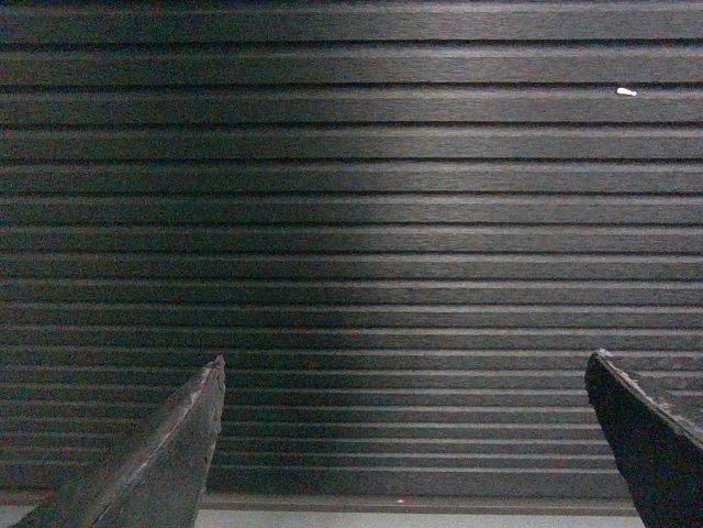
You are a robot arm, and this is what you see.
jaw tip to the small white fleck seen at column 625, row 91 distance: 259 mm
